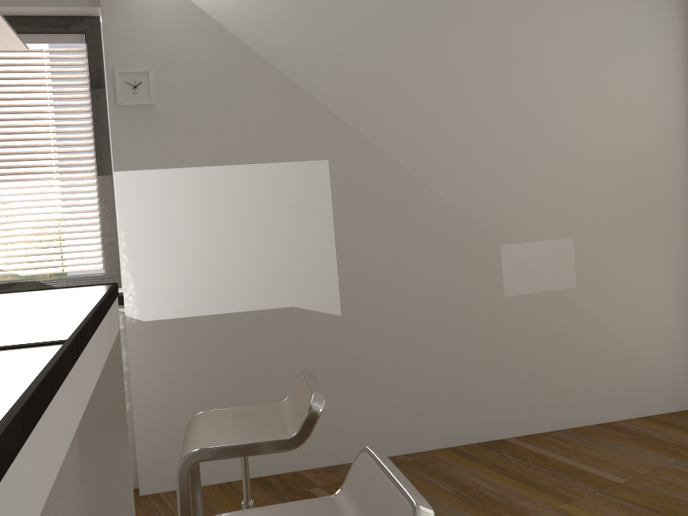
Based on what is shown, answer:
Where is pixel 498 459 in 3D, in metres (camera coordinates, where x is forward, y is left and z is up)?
(3.77, -0.82, -1.07)

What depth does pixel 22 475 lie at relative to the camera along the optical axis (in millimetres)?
1026

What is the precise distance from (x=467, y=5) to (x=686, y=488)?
2701 millimetres

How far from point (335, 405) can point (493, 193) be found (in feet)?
4.84

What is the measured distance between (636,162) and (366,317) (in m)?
1.90

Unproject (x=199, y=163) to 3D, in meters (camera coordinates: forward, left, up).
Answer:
(3.58, 0.74, 0.48)

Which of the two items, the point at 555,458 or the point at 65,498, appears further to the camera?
the point at 555,458

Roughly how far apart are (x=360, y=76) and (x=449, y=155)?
664mm

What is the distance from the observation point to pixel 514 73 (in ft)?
13.0

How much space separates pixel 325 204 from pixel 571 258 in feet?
4.96

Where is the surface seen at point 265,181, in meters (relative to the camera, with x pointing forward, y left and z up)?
(3.67, 0.41, 0.40)

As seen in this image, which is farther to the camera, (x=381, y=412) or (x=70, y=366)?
(x=381, y=412)

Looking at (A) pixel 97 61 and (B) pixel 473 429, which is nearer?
(A) pixel 97 61

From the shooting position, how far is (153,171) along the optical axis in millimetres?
3528

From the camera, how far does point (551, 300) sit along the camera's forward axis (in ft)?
13.5

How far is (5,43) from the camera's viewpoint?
224 centimetres

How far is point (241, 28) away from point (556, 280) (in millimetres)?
2264

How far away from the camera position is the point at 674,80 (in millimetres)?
4240

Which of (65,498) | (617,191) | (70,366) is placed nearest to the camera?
(70,366)

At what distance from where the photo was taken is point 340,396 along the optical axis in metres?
3.83

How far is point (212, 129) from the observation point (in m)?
3.59

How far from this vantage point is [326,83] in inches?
146

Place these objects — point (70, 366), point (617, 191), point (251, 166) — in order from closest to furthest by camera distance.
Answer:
point (70, 366) < point (251, 166) < point (617, 191)
